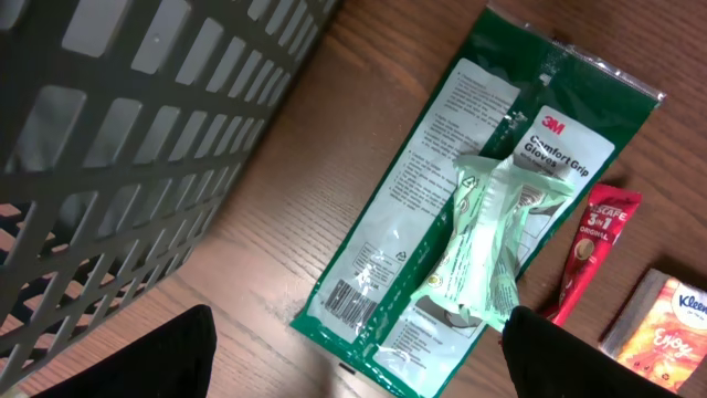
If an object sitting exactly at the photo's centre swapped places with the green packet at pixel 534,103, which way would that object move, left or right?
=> right
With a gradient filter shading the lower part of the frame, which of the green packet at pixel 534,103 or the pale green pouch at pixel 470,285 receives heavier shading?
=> the pale green pouch
